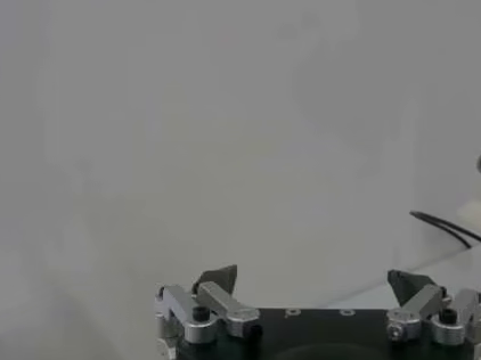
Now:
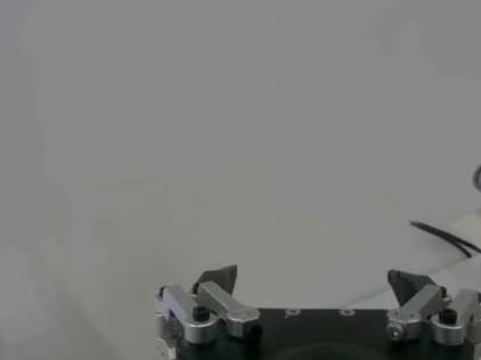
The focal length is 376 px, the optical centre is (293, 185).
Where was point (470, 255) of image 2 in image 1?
[470, 246]
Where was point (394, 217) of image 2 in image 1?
[396, 207]
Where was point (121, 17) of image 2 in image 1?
[120, 5]
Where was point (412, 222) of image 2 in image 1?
[412, 212]
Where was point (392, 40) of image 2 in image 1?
[394, 28]
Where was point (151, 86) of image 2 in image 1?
[151, 75]
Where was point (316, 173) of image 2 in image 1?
[317, 163]
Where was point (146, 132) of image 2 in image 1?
[146, 122]
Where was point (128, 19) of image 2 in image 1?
[127, 8]
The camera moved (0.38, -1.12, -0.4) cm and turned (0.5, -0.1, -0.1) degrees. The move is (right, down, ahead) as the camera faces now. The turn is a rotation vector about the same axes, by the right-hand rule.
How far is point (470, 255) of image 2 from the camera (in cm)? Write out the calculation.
Match in image 1: (470, 246)
Lens distortion: small
With the camera's turn undone = (470, 246) rotated by (-0.5, 0.1, 0.1) degrees = (471, 250)
Shift in y = 250 - 255 = -5 px, too small to triangulate
Estimated depth ≈ 72.2 cm
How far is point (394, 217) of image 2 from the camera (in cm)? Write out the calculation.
Match in image 1: (396, 207)
Lens distortion: small
With the camera's turn undone = (396, 207) rotated by (-0.5, 0.1, 0.1) degrees = (397, 210)
Shift in y = 210 - 217 = -7 px, too small to triangulate
Estimated depth ≈ 68.6 cm
